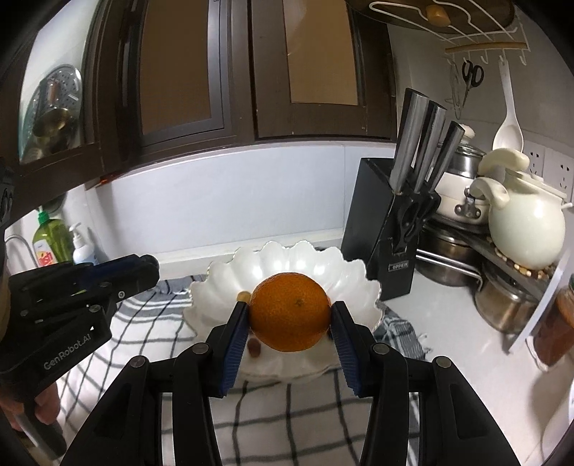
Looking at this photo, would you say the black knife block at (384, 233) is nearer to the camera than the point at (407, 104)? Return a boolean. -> False
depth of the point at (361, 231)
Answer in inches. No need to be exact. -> Approximately 14 inches
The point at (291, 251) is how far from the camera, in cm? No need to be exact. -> Approximately 43 centimetres
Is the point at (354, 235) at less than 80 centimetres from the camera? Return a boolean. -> True
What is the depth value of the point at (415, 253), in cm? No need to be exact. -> Approximately 34 centimetres
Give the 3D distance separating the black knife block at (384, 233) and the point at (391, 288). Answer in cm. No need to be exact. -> Approximately 11 centimetres
